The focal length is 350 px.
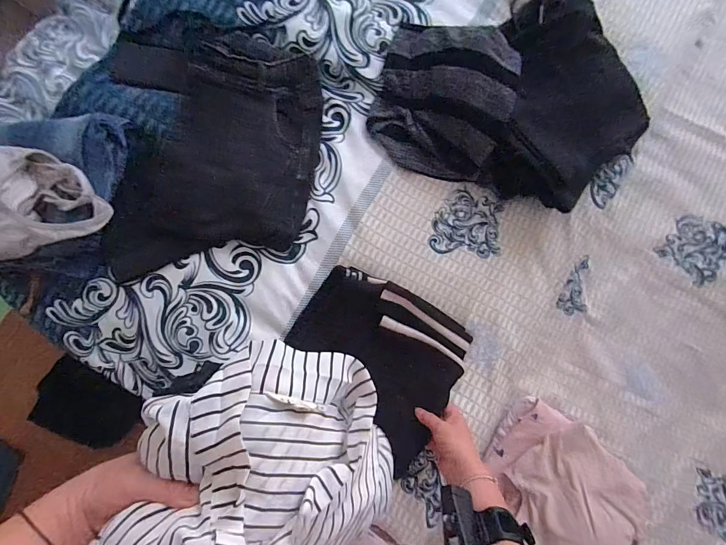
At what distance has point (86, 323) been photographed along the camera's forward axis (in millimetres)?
574

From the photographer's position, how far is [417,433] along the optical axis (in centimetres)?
58.3

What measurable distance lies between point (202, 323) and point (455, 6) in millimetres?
691

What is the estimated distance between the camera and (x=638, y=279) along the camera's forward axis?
67.8cm

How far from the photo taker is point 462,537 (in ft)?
1.186

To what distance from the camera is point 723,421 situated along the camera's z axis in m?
0.681

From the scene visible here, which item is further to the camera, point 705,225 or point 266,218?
point 705,225

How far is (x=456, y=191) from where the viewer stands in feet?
2.055

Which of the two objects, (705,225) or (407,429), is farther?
(705,225)

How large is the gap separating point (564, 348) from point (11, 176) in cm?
95.6

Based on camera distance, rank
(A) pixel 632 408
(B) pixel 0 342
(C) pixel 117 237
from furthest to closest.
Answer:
(B) pixel 0 342, (A) pixel 632 408, (C) pixel 117 237

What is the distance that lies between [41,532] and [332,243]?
1.473ft

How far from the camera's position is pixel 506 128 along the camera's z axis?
54.8cm

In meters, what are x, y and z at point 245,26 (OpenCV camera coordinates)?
(-0.200, -0.418, 0.597)

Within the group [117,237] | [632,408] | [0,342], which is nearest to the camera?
[117,237]

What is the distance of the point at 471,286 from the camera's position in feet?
1.997

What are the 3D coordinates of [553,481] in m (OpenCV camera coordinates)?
(0.301, 0.330, 0.554)

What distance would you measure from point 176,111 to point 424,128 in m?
0.408

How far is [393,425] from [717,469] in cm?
65.8

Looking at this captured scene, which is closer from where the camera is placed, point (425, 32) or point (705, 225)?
point (425, 32)

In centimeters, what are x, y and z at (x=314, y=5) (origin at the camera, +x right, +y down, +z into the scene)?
(-8.3, -45.9, 60.3)

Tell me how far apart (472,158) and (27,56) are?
784 millimetres

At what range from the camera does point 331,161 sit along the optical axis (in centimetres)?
59.7
